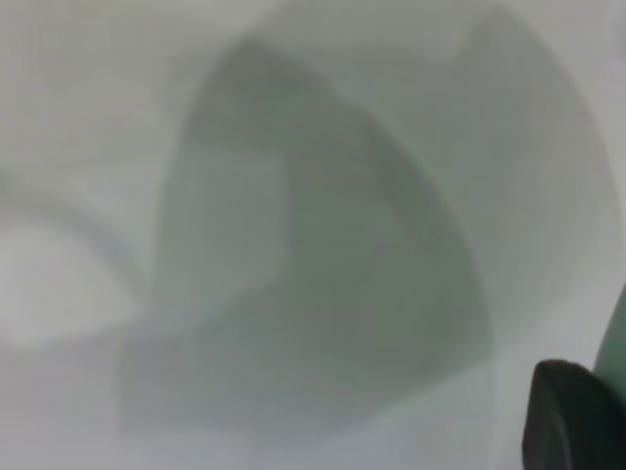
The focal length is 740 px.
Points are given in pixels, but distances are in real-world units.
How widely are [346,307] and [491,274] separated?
0.065 meters

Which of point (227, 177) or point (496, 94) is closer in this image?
point (227, 177)

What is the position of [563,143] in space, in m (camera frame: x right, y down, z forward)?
(0.095, -0.035, 0.283)

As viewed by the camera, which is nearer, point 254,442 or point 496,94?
point 254,442

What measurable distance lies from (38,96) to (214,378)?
0.084 m

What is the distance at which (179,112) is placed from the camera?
0.191 meters

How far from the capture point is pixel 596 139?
0.294 metres

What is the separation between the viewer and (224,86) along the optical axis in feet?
0.647

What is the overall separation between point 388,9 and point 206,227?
0.305 feet

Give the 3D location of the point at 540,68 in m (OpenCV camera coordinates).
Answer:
(0.083, -0.061, 0.275)

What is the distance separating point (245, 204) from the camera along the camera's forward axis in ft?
0.661

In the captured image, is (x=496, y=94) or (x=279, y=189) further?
(x=496, y=94)

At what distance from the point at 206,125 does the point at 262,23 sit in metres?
0.034

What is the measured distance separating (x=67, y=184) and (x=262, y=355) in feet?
0.234

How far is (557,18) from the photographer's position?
27.8 centimetres

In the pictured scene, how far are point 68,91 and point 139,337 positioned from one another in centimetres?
6.2

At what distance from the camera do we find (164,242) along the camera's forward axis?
18.8 cm

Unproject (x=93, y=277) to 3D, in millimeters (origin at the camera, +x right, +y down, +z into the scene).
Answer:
(-53, 10, 179)

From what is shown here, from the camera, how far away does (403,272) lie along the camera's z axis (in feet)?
0.779

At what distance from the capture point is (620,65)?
30.2cm

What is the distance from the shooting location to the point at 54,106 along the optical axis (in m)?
0.173
